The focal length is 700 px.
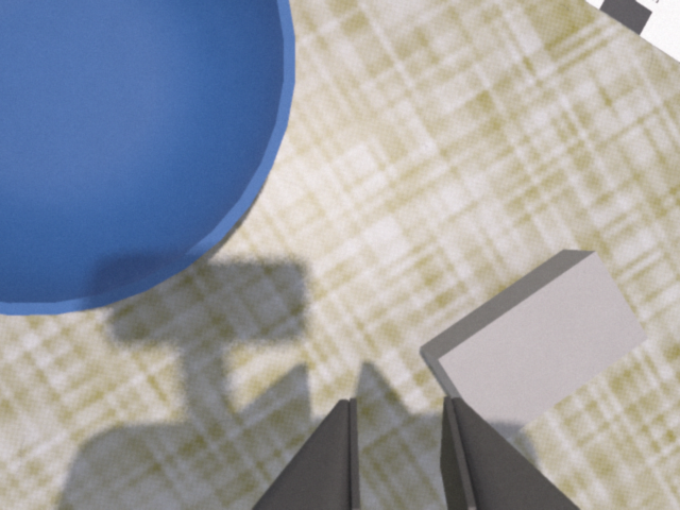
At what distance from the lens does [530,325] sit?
8.10 inches

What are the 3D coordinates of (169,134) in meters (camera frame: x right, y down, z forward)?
(-0.051, -0.036, 0.207)

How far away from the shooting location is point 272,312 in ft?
0.712

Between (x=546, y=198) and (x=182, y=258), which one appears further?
(x=546, y=198)

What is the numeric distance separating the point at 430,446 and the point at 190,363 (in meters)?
0.081

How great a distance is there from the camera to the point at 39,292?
176 millimetres

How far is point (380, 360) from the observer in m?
0.222

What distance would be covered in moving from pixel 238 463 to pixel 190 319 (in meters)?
0.048

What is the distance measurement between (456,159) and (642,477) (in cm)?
12.4

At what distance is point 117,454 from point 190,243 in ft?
0.256

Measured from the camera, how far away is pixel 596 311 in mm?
208

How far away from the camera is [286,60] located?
6.86 inches

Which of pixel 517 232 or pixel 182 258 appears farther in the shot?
pixel 517 232

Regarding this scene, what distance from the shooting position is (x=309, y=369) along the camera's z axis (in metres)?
0.219

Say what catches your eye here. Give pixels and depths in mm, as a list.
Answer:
- bowl (75, 142): 204 mm
- block (536, 340): 206 mm

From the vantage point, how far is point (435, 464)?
0.740 feet

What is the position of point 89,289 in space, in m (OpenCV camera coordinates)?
(-0.063, 0.009, 0.176)
